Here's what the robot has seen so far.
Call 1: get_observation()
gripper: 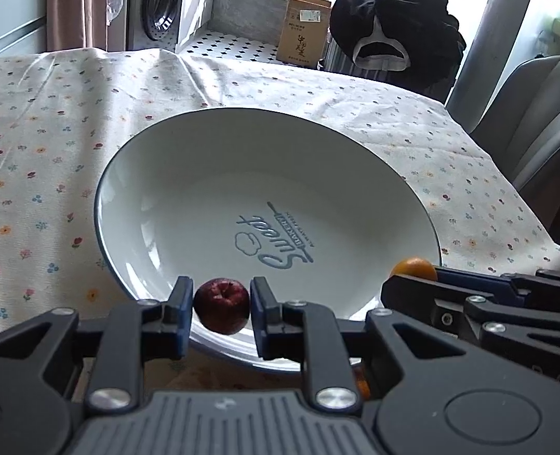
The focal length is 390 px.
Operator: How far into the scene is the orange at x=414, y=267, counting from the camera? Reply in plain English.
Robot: The distance from the camera to the orange at x=414, y=267 comes out to 172 millimeters.
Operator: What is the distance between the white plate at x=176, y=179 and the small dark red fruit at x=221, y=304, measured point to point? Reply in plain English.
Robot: The real-world distance between the white plate at x=176, y=179 and the small dark red fruit at x=221, y=304 is approximately 138 millimeters.
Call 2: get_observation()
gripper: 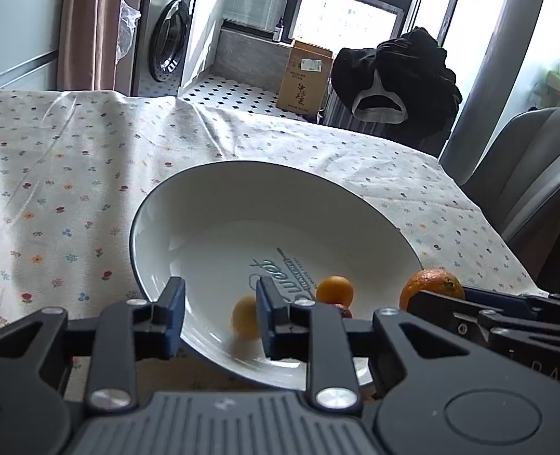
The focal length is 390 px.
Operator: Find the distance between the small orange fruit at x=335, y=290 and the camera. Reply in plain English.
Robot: From where the picture was taken, the small orange fruit at x=335, y=290 is about 250 millimeters away.
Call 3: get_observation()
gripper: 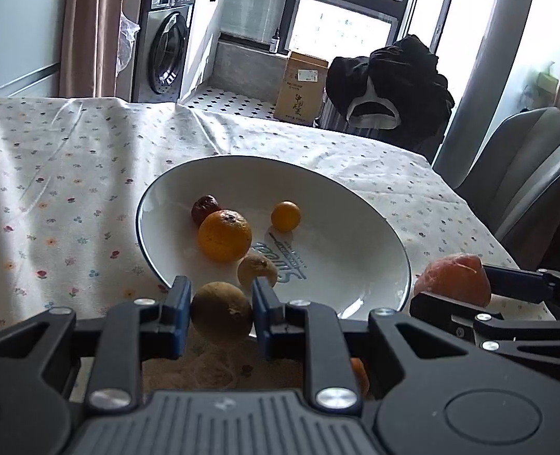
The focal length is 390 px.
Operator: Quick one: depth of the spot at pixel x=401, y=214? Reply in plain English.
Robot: Seen from the camera, the spot at pixel x=401, y=214 lies at a depth of 421 millimeters.
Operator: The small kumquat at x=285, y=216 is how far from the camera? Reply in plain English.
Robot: Judging by eye, the small kumquat at x=285, y=216 is 322 millimeters from the camera.
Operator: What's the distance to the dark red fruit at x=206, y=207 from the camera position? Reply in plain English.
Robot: The dark red fruit at x=206, y=207 lies at roughly 293 millimeters from the camera.
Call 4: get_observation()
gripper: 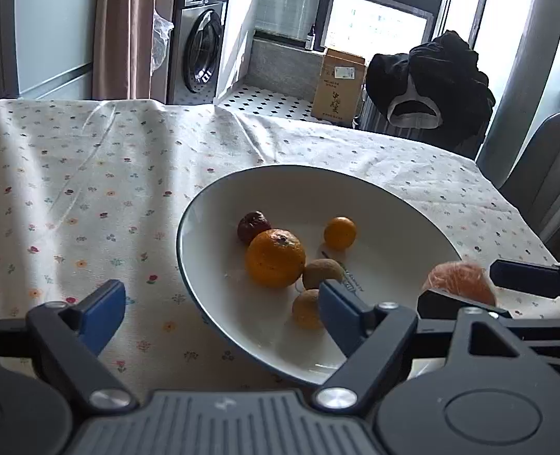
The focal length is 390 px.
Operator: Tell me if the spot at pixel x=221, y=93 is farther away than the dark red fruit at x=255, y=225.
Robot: yep
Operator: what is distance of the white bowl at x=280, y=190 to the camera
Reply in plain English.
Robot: From where the picture was taken, the white bowl at x=280, y=190 is about 308 millimeters away.
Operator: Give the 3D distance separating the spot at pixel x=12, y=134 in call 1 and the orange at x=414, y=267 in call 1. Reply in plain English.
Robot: As the crow flies, the spot at pixel x=12, y=134 in call 1 to the orange at x=414, y=267 in call 1 is 306 millimeters.
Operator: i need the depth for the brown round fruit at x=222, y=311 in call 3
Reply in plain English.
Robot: The camera sees the brown round fruit at x=222, y=311 in call 3 at a depth of 125 millimeters.
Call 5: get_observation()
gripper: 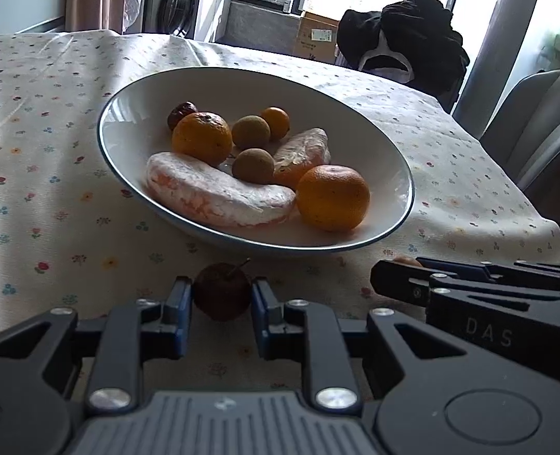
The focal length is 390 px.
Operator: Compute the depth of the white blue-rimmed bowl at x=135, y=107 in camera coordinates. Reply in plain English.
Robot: The range from the camera to the white blue-rimmed bowl at x=135, y=107 is 241 millimeters.
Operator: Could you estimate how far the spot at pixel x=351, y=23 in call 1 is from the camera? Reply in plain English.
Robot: Looking through the camera, the spot at pixel x=351, y=23 in call 1 is about 1049 millimeters away.
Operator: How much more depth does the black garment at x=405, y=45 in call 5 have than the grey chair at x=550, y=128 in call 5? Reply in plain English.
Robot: The camera's distance to the black garment at x=405, y=45 in call 5 is greater than its distance to the grey chair at x=550, y=128 in call 5 by 167 millimeters.
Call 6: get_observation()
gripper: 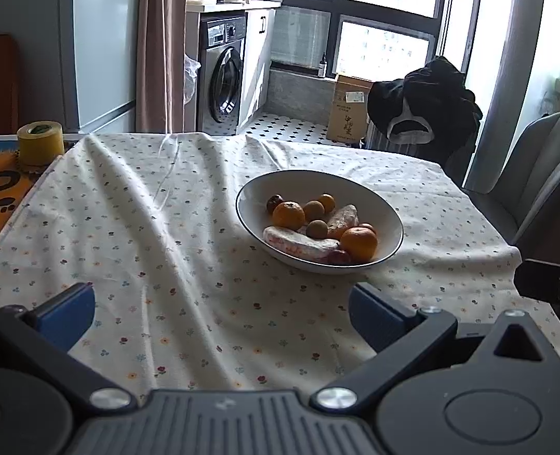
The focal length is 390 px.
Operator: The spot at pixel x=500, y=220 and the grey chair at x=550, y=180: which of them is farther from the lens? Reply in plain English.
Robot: Measured from the camera, the farther of the spot at pixel x=500, y=220 and the grey chair at x=550, y=180 is the spot at pixel x=500, y=220.
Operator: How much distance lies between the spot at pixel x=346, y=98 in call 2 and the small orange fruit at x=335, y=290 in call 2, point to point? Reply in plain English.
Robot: The 3D distance between the spot at pixel x=346, y=98 in call 2 and the small orange fruit at x=335, y=290 in call 2 comes to 1054 millimeters.
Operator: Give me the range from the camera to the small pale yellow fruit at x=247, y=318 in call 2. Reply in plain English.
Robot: The distance between the lens and the small pale yellow fruit at x=247, y=318 in call 2 is 217 millimeters.
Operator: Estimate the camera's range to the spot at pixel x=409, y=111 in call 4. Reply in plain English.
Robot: Measured from the camera, the spot at pixel x=409, y=111 in call 4 is 1151 millimeters away.
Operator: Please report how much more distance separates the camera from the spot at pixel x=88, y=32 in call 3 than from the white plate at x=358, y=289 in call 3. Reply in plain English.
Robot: The depth gap between the white plate at x=358, y=289 in call 3 and the farther spot at pixel x=88, y=32 in call 3 is 669 millimeters.
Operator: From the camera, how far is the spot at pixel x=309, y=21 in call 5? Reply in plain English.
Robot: Seen from the camera, the spot at pixel x=309, y=21 in call 5 lies at a depth of 2158 millimeters.
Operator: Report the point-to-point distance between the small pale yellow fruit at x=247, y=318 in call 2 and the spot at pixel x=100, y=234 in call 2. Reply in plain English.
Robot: The distance from the small pale yellow fruit at x=247, y=318 in call 2 to the spot at pixel x=100, y=234 in call 2 is 125 millimeters.
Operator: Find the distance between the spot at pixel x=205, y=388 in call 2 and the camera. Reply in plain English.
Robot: In camera coordinates, the spot at pixel x=205, y=388 in call 2 has a depth of 196 millimeters.
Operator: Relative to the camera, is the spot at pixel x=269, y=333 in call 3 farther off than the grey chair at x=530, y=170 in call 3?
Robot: nope
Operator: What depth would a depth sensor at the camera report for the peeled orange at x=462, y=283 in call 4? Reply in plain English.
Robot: The peeled orange at x=462, y=283 in call 4 has a depth from the camera of 195 millimeters.
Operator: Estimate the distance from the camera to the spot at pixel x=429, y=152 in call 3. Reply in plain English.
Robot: From the lens, the spot at pixel x=429, y=152 in call 3 is about 1309 millimeters away.
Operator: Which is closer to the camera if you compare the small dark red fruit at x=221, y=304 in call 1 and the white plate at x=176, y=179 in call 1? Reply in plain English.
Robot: Of the small dark red fruit at x=221, y=304 in call 1 and the white plate at x=176, y=179 in call 1, the camera is closer to the small dark red fruit.
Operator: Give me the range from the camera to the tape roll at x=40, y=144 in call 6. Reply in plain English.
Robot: The estimated depth of the tape roll at x=40, y=144 in call 6 from the camera is 511 millimeters.
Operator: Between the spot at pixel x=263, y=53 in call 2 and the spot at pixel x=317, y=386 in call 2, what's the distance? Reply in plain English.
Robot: The estimated distance from the spot at pixel x=317, y=386 in call 2 to the spot at pixel x=263, y=53 in call 2 is 2752 millimeters.
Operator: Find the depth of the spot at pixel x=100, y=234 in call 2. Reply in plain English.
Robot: Measured from the camera, the spot at pixel x=100, y=234 in call 2 is 255 millimeters away.
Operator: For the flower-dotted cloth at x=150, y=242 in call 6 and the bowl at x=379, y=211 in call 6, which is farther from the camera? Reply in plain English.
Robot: Comparing the flower-dotted cloth at x=150, y=242 in call 6 with the bowl at x=379, y=211 in call 6, the object at greater depth is the bowl.
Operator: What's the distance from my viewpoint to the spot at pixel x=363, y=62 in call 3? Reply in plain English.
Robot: The scene depth at the spot at pixel x=363, y=62 in call 3 is 1257 millimeters.
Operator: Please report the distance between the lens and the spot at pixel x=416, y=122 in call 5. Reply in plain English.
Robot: The camera is separated from the spot at pixel x=416, y=122 in call 5 by 426 millimeters.
